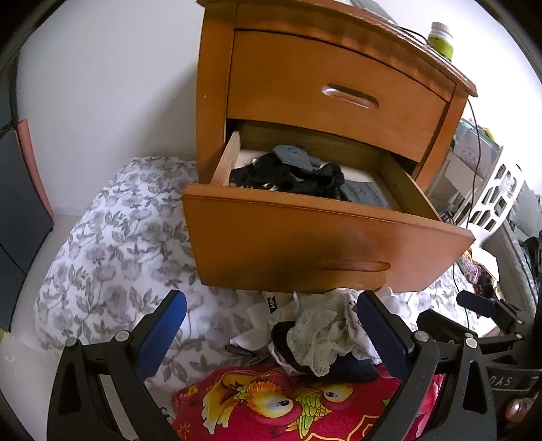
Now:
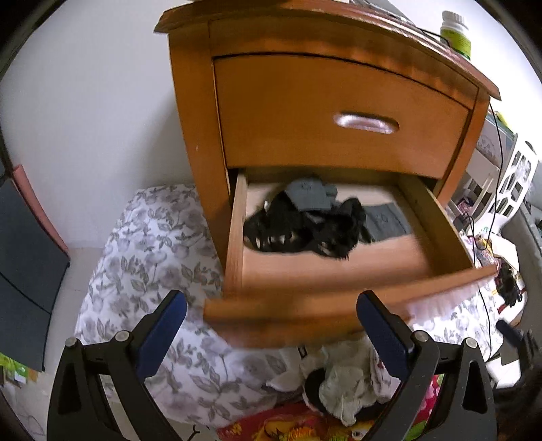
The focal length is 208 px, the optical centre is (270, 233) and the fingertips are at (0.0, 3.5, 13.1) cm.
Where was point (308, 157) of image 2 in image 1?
[298, 120]
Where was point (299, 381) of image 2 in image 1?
[266, 338]
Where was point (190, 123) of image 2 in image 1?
[205, 76]
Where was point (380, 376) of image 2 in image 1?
[356, 322]
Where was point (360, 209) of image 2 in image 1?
[339, 172]
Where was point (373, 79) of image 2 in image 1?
[358, 63]
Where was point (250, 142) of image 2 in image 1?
[250, 100]
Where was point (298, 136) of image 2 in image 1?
[291, 99]
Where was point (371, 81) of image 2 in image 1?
[356, 64]
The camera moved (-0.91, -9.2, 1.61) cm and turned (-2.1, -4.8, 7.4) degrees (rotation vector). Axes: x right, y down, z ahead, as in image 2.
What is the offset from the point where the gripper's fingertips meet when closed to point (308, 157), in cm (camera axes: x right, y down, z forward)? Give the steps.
Same point in image 1: (298, 120)
Lens distortion: too large to triangulate
Depth ≈ 26.3 cm
Right of the camera ≈ 5.2 cm
Down from the camera ≈ -10.1 cm
Offset = (right, down, depth) - fingertips = (5.2, -10.1, 26.3) - (0.0, 3.5, 13.1) = (5.2, -13.6, 13.2) cm
Is that point where the fingertips would close? no
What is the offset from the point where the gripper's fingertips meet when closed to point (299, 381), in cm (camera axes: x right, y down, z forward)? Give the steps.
Same point in image 1: (266, 338)
Lens distortion: too large to triangulate
Depth ≈ 27.0 cm
Right of the camera ≈ 4.7 cm
Down from the camera ≈ 23.8 cm
Offset = (right, down, depth) - fingertips = (4.7, 23.8, 27.0) - (0.0, 3.5, 13.1) = (4.7, 20.3, 13.9) cm
Is that point where the fingertips would close? no
